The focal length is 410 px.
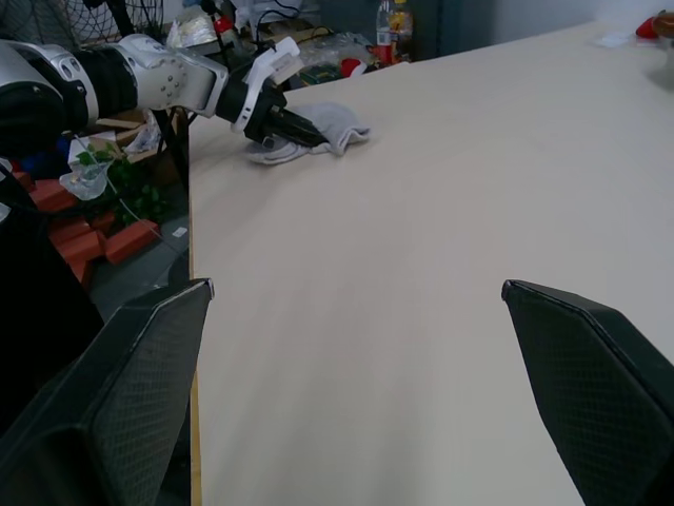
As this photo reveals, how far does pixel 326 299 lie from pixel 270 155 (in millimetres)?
263

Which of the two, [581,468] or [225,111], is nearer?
[581,468]

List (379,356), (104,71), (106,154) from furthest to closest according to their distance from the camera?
1. (106,154)
2. (104,71)
3. (379,356)

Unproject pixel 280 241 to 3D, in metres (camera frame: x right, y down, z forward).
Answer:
(-0.054, -0.008, 0.394)

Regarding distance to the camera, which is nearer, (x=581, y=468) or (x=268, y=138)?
(x=581, y=468)

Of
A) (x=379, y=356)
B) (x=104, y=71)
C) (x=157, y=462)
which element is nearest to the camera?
(x=157, y=462)

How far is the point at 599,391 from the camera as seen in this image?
68mm

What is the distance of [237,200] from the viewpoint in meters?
0.47

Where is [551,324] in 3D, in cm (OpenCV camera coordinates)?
(4.4, 1.5, 8.4)

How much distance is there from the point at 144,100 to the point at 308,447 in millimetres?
374

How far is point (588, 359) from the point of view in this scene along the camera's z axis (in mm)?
71

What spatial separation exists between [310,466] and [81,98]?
36.7 centimetres

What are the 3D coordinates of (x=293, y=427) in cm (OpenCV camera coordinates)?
(-2.6, 10.4, 24.1)

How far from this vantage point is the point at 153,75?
0.41 metres

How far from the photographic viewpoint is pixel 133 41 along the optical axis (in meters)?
0.41

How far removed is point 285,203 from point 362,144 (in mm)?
142

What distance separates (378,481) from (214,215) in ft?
1.09

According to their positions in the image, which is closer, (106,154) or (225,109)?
(225,109)

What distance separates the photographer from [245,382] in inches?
10.73

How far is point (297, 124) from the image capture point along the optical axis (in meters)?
0.51

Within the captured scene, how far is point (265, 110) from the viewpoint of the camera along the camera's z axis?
0.48 meters

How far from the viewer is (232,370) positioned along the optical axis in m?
0.28

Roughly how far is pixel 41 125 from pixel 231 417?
28.8 centimetres
